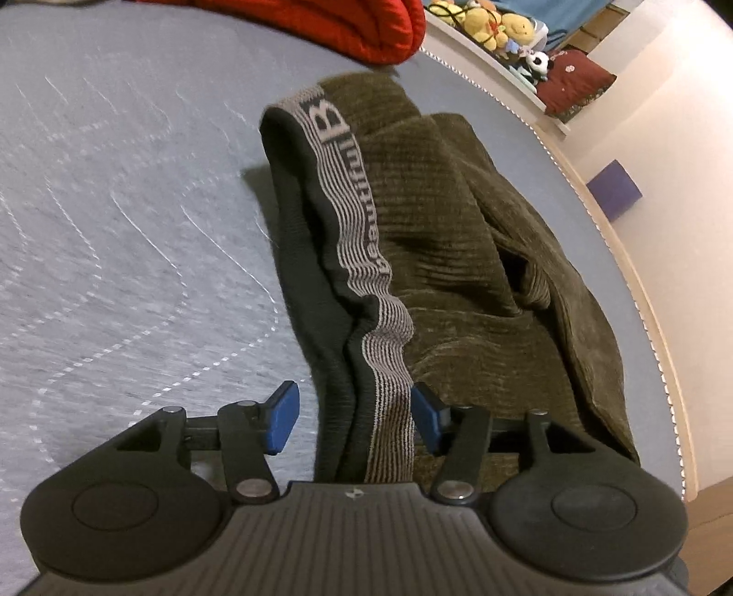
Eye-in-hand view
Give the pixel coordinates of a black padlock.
not found
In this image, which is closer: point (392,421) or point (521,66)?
point (392,421)
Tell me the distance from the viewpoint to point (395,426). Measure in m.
around 0.163 metres
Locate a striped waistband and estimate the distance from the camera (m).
(362,229), 0.215 metres
